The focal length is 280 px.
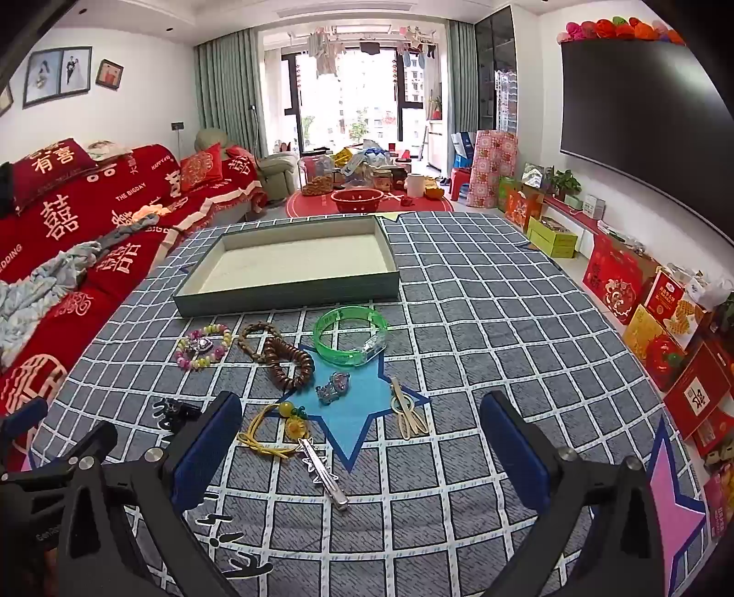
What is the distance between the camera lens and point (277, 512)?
5.93 inches

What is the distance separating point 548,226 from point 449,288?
1.84 m

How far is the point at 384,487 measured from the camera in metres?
0.17

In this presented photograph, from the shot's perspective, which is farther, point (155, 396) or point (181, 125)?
point (181, 125)

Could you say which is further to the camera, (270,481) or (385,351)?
(385,351)

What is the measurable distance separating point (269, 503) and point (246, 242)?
1.454 feet

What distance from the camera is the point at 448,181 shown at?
316.5 centimetres

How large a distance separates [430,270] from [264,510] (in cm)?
35.0

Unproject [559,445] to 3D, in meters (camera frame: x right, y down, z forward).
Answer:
(0.164, 0.108, 0.169)

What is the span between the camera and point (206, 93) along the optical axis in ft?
7.49

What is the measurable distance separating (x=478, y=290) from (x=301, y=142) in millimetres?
4860

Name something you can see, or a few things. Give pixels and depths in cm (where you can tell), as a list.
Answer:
- green bangle [350,337]
- silver hair clip [323,468]: 17.4 cm
- brown bead strand [287,356]
- small silver charm [333,388]: 22.8 cm
- pink-yellow bead bracelet [204,346]
- shallow grey tray [285,299]: 32.4 cm

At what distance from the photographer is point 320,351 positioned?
0.26 meters

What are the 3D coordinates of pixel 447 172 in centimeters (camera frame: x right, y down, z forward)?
(111.5, -179.0, 315.6)

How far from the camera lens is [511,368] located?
0.24 meters

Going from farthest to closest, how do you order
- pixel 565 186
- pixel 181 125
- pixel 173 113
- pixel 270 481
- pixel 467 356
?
pixel 181 125 → pixel 173 113 → pixel 565 186 → pixel 467 356 → pixel 270 481

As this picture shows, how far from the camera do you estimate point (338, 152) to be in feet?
5.11

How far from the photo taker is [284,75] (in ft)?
10.83
